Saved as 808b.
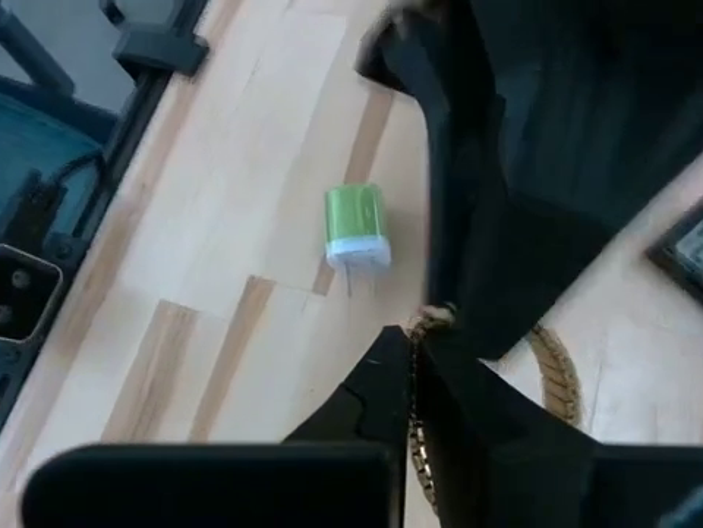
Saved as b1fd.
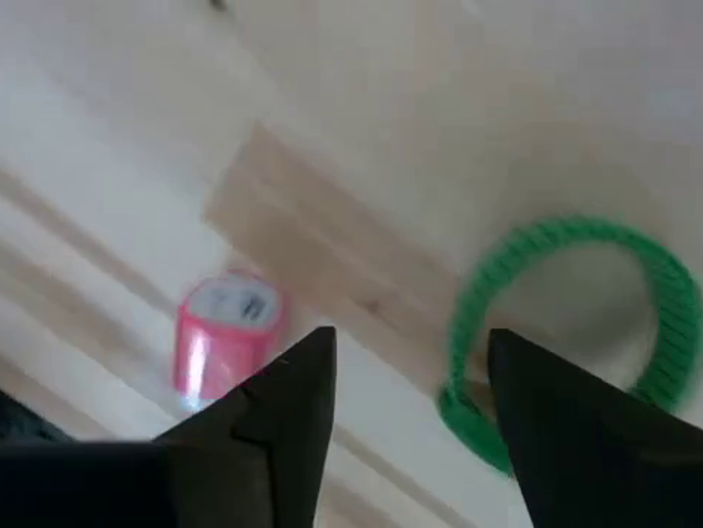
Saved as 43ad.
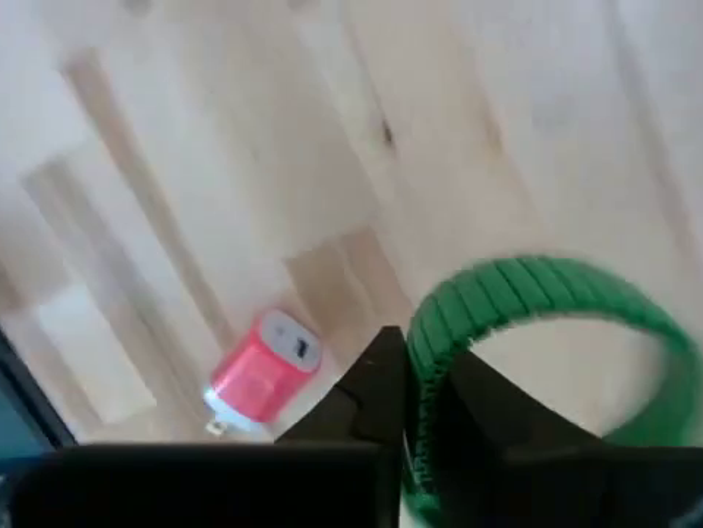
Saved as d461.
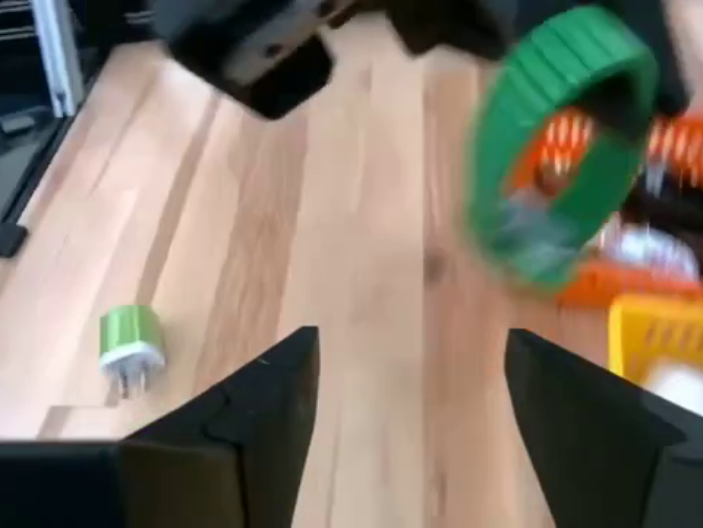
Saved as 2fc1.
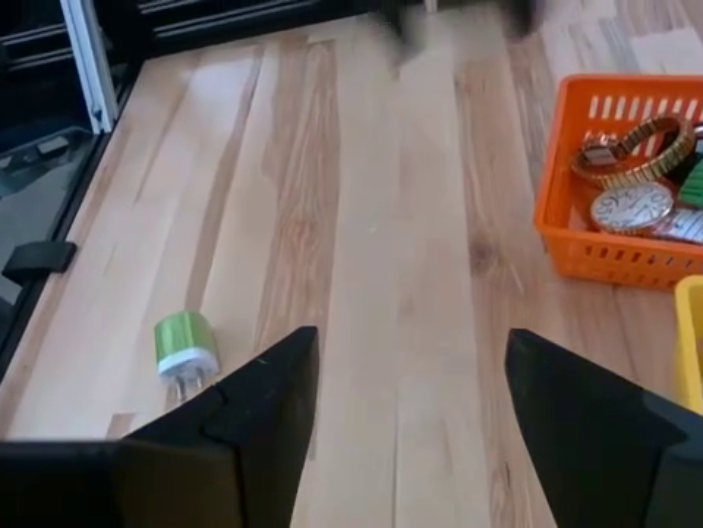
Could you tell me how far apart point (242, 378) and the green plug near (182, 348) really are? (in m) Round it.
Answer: 0.21
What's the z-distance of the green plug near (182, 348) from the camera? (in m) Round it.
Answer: 0.27
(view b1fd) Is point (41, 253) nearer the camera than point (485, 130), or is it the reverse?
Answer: point (485, 130)
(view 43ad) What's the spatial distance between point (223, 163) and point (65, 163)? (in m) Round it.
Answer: 0.07
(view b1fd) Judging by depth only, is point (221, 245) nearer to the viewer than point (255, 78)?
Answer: No
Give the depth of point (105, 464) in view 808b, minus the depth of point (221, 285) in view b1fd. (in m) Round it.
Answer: -0.11
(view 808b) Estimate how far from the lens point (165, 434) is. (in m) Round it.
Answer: 0.23
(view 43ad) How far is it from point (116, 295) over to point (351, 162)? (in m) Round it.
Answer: 0.12
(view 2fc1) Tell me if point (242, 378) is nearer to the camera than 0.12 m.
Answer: Yes
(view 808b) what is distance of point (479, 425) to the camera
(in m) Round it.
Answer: 0.06
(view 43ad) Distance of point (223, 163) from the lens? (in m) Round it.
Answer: 0.18
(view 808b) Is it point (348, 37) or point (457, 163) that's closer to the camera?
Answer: point (457, 163)
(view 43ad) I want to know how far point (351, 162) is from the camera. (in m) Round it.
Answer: 0.17
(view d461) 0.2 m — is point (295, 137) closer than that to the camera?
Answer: No
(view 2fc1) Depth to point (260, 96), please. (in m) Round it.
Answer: 0.43
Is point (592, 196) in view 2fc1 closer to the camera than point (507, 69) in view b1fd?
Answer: No
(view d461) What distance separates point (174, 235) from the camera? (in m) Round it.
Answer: 0.35
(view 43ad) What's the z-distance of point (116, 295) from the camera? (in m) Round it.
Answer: 0.20
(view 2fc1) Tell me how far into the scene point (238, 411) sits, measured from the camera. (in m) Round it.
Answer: 0.07
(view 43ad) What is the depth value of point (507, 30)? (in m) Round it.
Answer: 0.15
